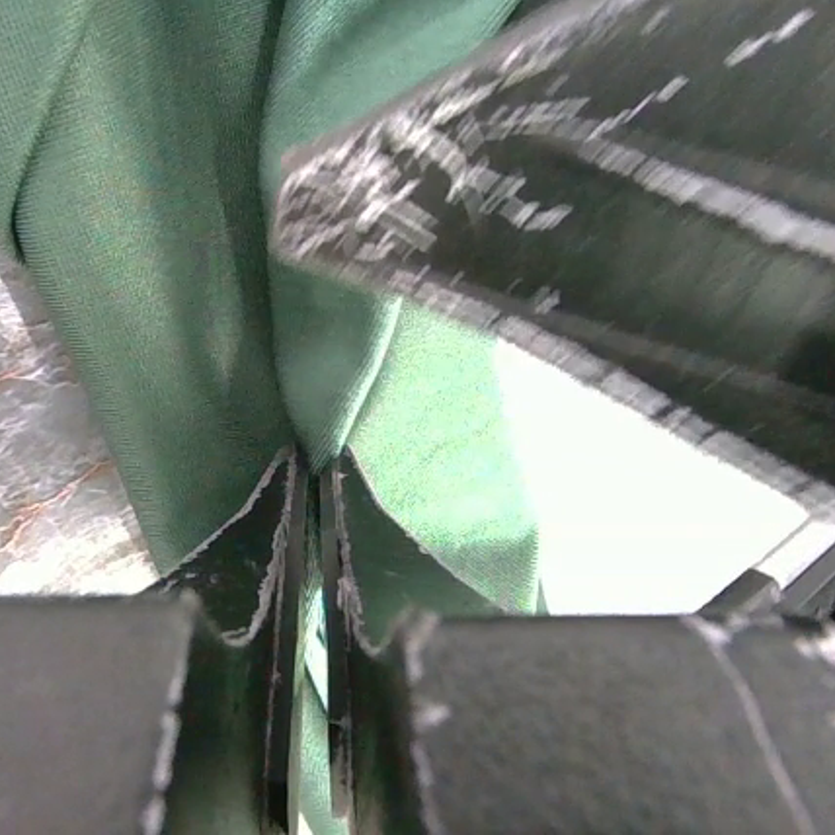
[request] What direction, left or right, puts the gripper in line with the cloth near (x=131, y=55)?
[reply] left
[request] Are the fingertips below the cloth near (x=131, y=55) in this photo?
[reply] yes
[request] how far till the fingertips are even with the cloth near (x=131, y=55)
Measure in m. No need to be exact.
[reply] 0.02
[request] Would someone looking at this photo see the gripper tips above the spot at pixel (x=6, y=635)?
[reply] yes
